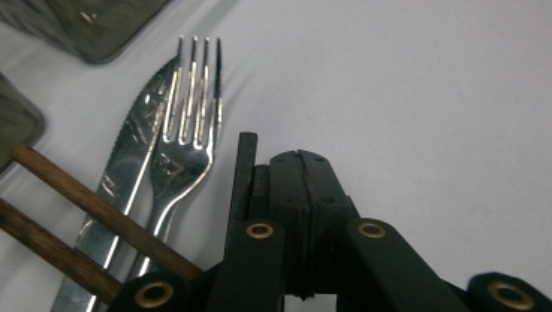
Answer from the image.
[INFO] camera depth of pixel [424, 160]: 13.1 cm
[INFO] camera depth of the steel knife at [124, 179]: 11.8 cm
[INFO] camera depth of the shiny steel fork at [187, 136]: 13.0 cm
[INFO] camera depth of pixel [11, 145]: 11.8 cm
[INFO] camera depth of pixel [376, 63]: 15.3 cm
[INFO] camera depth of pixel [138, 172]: 12.0 cm
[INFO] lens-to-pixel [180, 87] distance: 14.2 cm
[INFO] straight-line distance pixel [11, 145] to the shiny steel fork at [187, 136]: 6.5 cm
